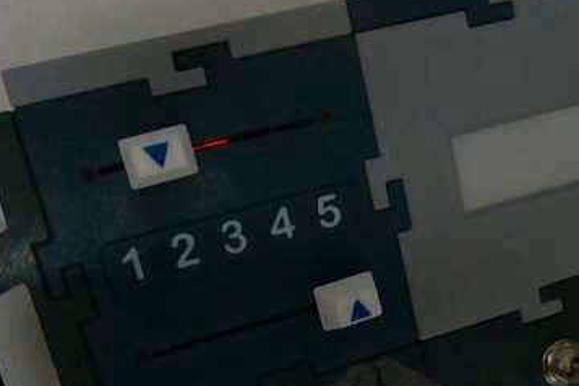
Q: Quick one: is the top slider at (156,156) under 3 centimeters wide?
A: Yep
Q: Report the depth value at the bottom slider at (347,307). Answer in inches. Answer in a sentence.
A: The bottom slider at (347,307) sits 8.2 inches from the camera.
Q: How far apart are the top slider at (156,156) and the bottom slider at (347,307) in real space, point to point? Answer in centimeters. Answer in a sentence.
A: In the real scene, the top slider at (156,156) and the bottom slider at (347,307) are separated by 6.9 centimeters, point to point.
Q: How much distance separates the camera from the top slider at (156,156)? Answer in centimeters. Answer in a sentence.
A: The top slider at (156,156) sits 18.6 centimeters from the camera.
